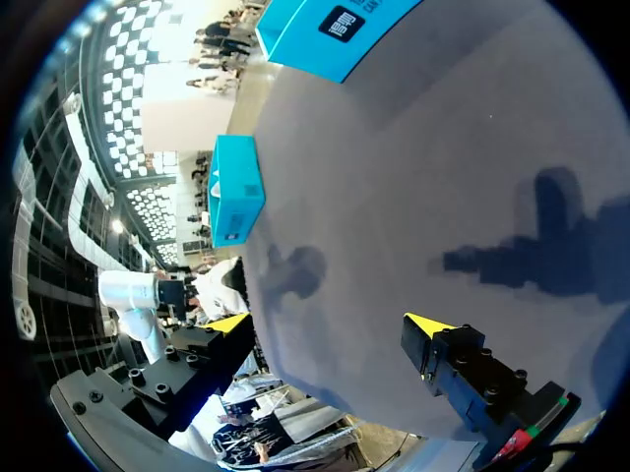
Determine whether the point at (493, 223) is located at a distance greater than 100 mm from the camera. Reply YES or NO.
Answer:
YES.
how about the point at (443, 152), is it farther than 370 mm from the camera
Reply YES or NO.
Answer:
NO.
Estimate how far from the lens the point at (363, 281) is. Measure in millimetres.
Answer:
314
I want to know how far the point at (294, 332) is from the camera. Measure in millimetres.
Answer:
552
What is the distance between the point at (338, 155) and the point at (294, 332), measured point to point in millimetres?
Answer:
480
distance camera the point at (338, 343)
Measure in millimetres.
Answer:
387
